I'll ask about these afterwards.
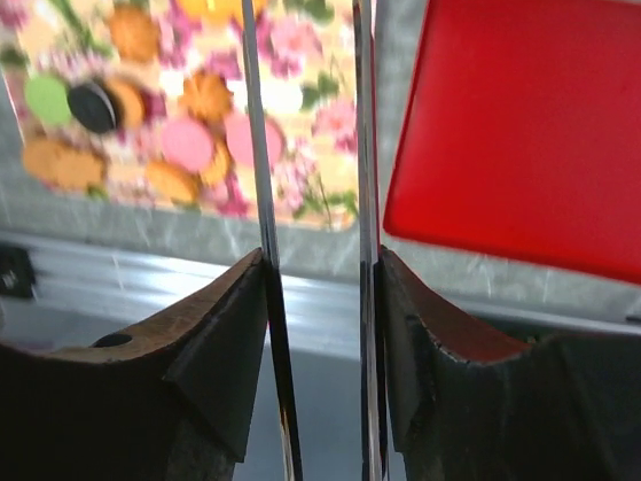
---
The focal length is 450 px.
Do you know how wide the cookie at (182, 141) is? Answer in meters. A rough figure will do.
Approximately 0.04 m

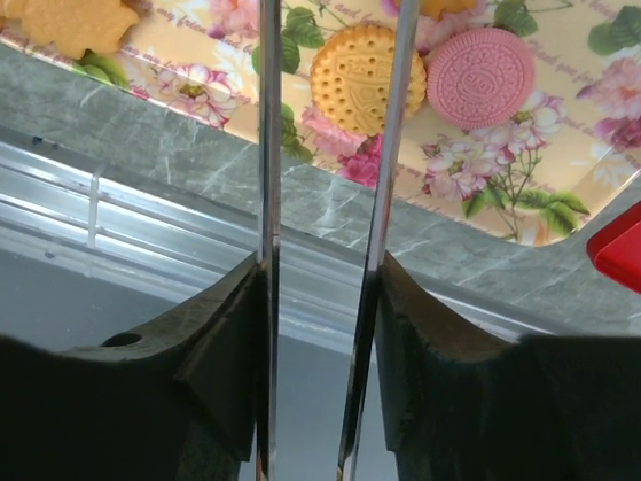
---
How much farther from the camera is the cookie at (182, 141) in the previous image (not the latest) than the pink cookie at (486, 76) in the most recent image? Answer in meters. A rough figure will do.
0.17 m

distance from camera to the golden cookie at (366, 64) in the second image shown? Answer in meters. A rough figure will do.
Approximately 0.18 m

